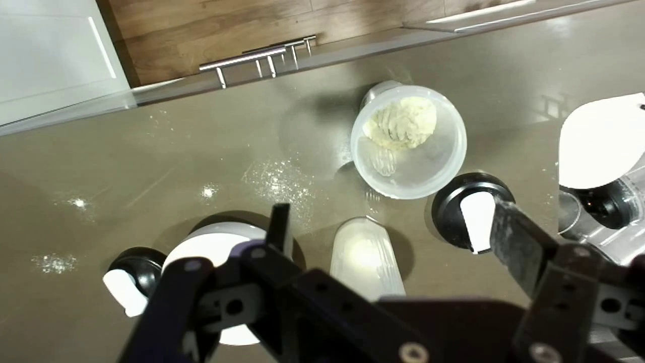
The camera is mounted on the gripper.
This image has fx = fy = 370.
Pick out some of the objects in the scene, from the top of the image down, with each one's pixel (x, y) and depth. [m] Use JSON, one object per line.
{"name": "clear plastic container", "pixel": [420, 172], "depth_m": 0.333}
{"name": "black round lid", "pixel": [446, 214], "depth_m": 0.437}
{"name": "clear plastic container", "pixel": [363, 258], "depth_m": 0.387}
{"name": "black round lid", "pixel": [144, 264], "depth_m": 0.488}

